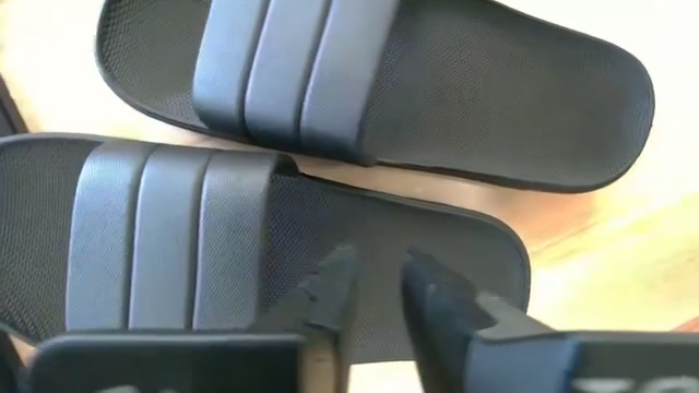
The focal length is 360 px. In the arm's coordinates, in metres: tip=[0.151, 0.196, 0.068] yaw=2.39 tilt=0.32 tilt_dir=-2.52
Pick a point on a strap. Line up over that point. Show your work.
Strap: pixel (186, 194)
Where the gripper would land: (365, 233)
Offset right in the picture: about -0.070 m
Offset up in the picture: about 0.021 m
Picture right, in the arm's axes = (cos(yaw), sin(yaw)) = (cos(2.39), sin(2.39)) = (-0.731, 0.683)
Picture up, in the arm's axes = (-sin(yaw), cos(yaw)) = (-0.683, -0.731)
Move = offset right * picture right + offset up * picture up = -0.070 * (-0.731, 0.683) + 0.021 * (-0.683, -0.731) = (0.037, -0.063) m
New position = tip + move = (0.151, 0.196) + (0.037, -0.063) = (0.188, 0.133) m
Distance to move = sqrt(0.037^2 + (-0.063)^2) = 0.073 m
Already lined up (within 0.02 m)? 0.073 >= 0.02, so no
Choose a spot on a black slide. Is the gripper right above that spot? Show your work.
Black slide: pixel (445, 86)
Where the gripper would land: (365, 233)
Offset right in the picture: about 0.039 m
Offset up in the picture: about 0.071 m
Picture right, in the arm's axes = (cos(yaw), sin(yaw)) = (cos(2.39), sin(2.39)) = (-0.731, 0.683)
Picture up, in the arm's axes = (-sin(yaw), cos(yaw)) = (-0.683, -0.731)
Move = offset right * picture right + offset up * picture up = 0.039 * (-0.731, 0.683) + 0.071 * (-0.683, -0.731) = (-0.077, -0.025) m
New position = tip + move = (0.151, 0.196) + (-0.077, -0.025) = (0.074, 0.171) m
Distance to move = sqrt((-0.077)^2 + (-0.025)^2) = 0.081 m
Lined up (within 0.02 m)? 0.081 >= 0.02, so no
